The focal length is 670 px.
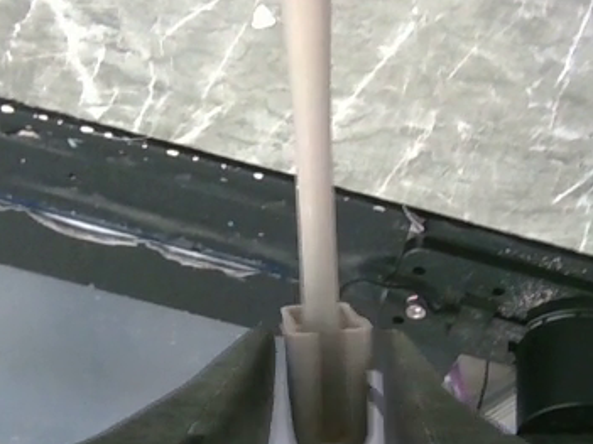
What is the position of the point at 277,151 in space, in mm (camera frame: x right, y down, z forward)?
(-8, -32, 303)

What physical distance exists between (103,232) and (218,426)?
0.287m

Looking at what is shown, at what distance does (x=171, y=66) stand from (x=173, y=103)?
0.73 inches

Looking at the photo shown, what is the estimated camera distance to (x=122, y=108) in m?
0.307

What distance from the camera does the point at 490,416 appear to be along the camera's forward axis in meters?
0.395

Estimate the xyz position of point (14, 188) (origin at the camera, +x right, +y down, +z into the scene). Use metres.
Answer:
(-0.146, -0.017, 0.357)

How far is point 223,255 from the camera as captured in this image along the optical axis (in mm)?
353

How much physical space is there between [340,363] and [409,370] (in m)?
0.020

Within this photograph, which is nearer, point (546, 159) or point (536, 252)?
point (546, 159)

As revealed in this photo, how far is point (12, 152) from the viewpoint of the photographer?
340mm

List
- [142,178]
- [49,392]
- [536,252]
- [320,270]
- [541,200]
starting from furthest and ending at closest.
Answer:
[49,392] > [142,178] > [536,252] > [541,200] > [320,270]

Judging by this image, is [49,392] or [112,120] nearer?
[112,120]

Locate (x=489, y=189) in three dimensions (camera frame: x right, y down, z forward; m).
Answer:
(0.085, -0.014, 0.290)

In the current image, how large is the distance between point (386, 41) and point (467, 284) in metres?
0.132

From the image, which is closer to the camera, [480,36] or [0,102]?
[480,36]

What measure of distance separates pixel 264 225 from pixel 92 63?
10.7cm

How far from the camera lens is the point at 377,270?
0.337 m

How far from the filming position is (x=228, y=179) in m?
0.319

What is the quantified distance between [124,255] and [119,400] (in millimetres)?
163

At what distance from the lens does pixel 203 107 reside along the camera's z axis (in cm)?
29.7

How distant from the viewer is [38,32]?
29.1 cm

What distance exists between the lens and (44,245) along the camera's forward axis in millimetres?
379

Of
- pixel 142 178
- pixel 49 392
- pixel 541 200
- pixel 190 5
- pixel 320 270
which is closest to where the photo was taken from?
pixel 320 270
